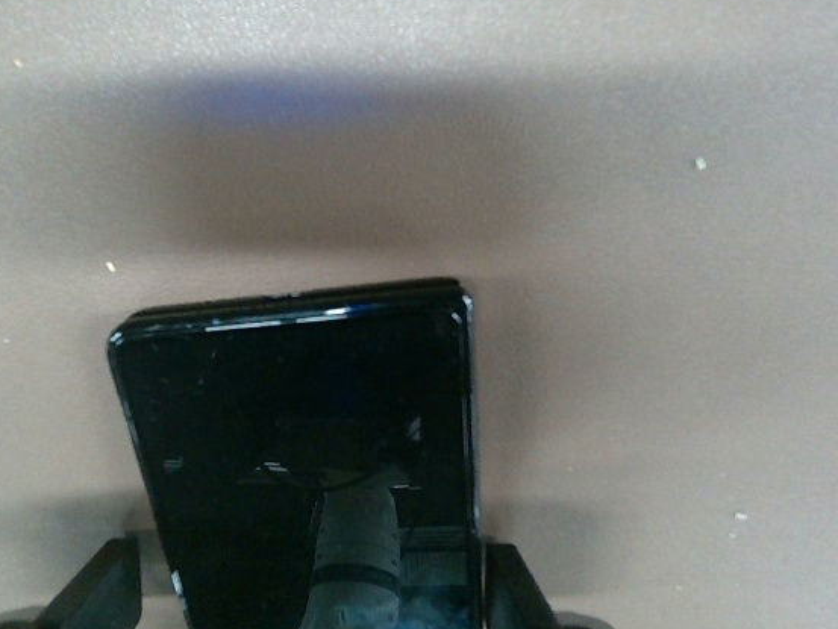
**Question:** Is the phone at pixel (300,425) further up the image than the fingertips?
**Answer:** Yes

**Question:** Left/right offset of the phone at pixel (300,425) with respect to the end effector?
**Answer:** Left 1 mm

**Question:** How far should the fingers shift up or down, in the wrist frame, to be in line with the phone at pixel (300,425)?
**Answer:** Up 48 mm

